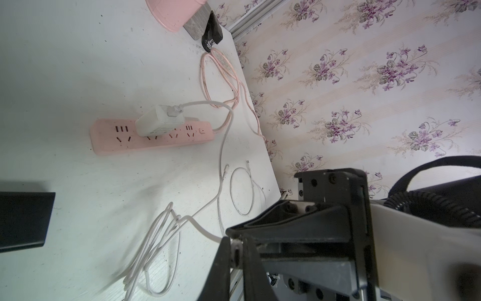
Horizontal side of the pink power strip where the fingertips appear: right
From the jaws, the white adapter is off to the left as seen in the photo.
